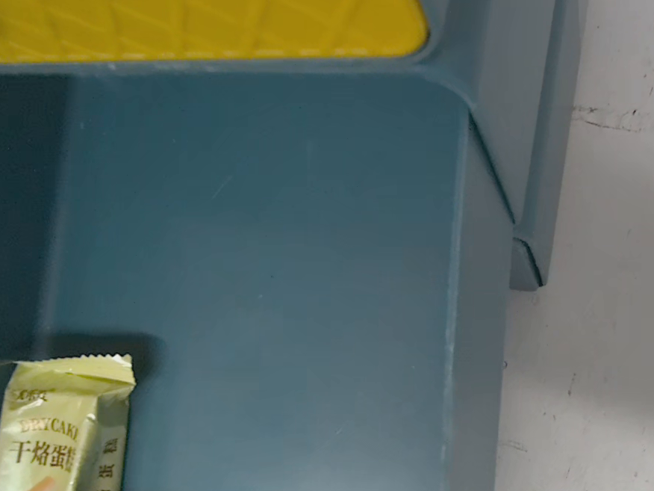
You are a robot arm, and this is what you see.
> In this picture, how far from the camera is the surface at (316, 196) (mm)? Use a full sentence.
The depth of the surface at (316, 196) is 177 millimeters.
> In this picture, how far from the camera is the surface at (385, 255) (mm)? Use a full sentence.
The depth of the surface at (385, 255) is 162 millimeters.
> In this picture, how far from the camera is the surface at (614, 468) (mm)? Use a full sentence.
The depth of the surface at (614, 468) is 177 millimeters.
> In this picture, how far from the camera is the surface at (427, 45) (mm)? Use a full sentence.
The depth of the surface at (427, 45) is 68 millimeters.
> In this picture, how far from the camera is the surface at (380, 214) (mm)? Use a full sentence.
The depth of the surface at (380, 214) is 165 millimeters.
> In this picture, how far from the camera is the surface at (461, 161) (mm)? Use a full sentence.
The depth of the surface at (461, 161) is 83 millimeters.
